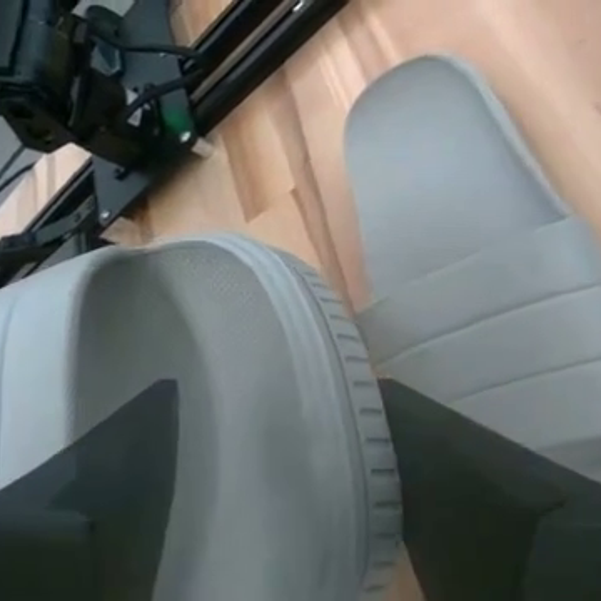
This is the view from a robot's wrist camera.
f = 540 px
[request] How far does the TCP still need to travel forward to reach the level of the grey slide seen at (x=499, y=324) in inches?
[reply] 3 inches
[request] L/R offset to the grey slide seen at (x=499, y=324) from the tips in inches?
[reply] 3 inches right
